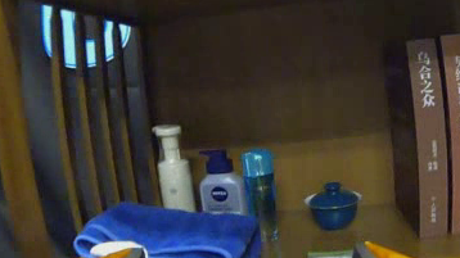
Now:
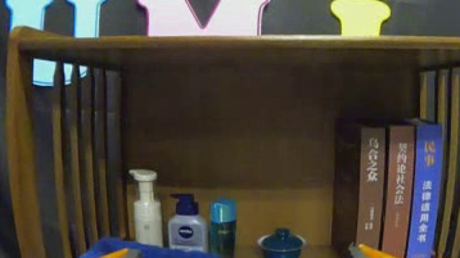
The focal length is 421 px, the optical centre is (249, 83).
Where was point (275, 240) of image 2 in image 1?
[325, 197]
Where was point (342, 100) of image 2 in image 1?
[388, 28]
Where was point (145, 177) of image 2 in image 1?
[167, 132]
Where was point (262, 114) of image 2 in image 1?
[299, 55]
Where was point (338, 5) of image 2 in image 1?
out of view
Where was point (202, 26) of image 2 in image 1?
out of view
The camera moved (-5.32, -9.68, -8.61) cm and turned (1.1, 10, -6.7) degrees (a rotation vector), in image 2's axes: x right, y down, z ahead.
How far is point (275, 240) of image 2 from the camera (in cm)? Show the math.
Match in image 1: (325, 197)
Lens distortion: too large to triangulate
Depth by eye ≈ 61.6 cm
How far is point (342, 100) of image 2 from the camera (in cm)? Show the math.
Match in image 1: (388, 28)
Lens distortion: too large to triangulate
Depth by eye ≈ 72.0 cm
